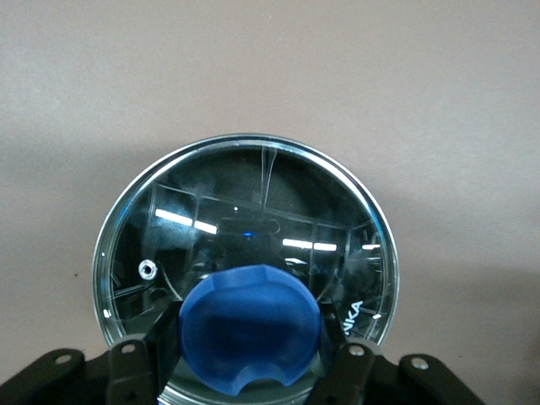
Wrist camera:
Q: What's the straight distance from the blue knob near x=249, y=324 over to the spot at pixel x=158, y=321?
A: ~3.8 centimetres
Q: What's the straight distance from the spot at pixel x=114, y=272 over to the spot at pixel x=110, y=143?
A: ~11.5 centimetres
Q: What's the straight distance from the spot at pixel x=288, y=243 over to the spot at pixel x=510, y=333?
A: ~23.9 centimetres
